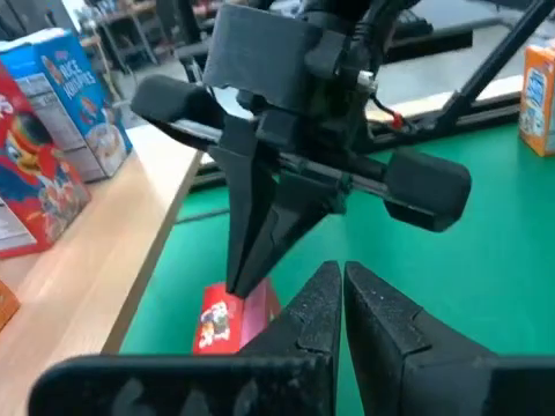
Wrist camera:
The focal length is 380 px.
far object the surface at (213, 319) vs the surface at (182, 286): surface at (182, 286)
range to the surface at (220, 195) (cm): 58.6
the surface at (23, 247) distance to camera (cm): 27.7
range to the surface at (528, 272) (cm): 31.9
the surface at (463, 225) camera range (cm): 39.0
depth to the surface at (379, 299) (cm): 7.8
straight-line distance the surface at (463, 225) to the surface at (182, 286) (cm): 32.1
